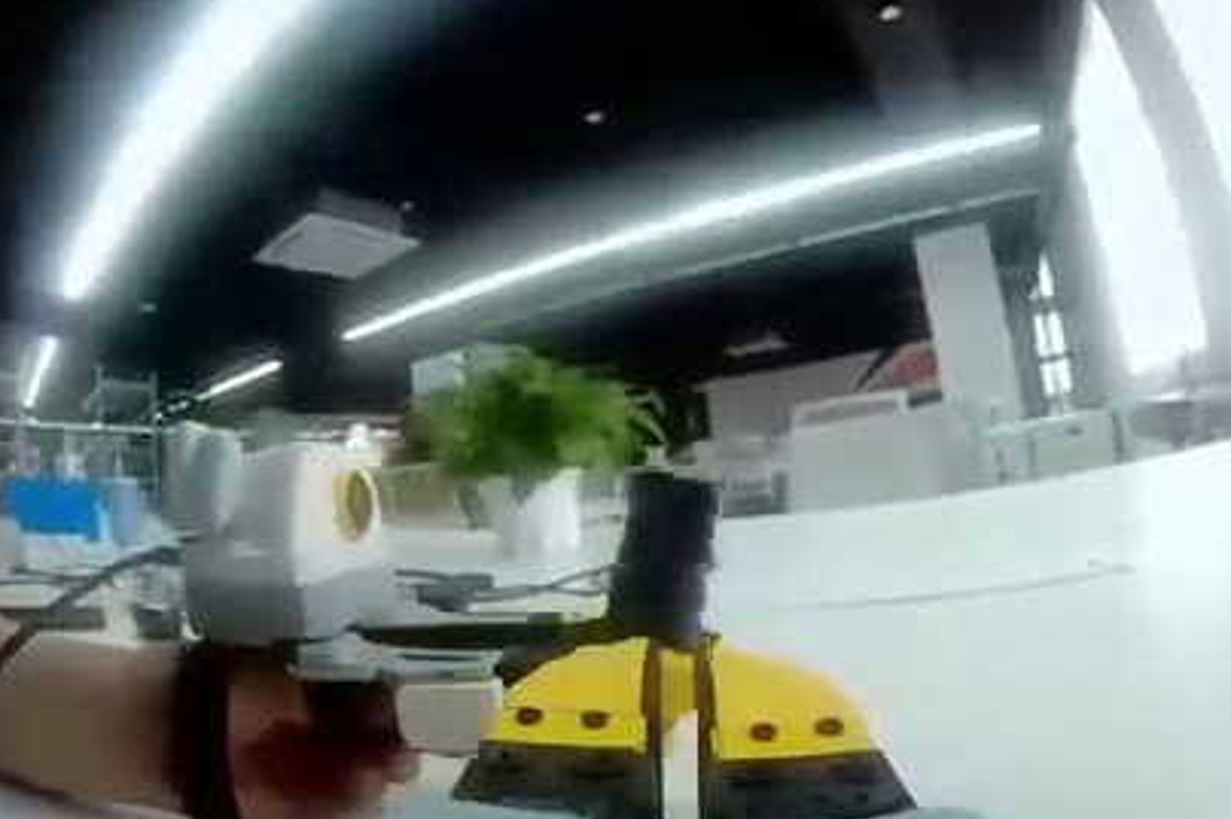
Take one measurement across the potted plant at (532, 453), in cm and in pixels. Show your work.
Real span ≈ 28.3 cm
Edges: (477, 490), (627, 390)
Span in pixels = √((627 − 477)² + (490 − 390)²) = 180 px
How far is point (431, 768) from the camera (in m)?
0.23
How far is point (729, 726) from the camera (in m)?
0.08
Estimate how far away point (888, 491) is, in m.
1.39
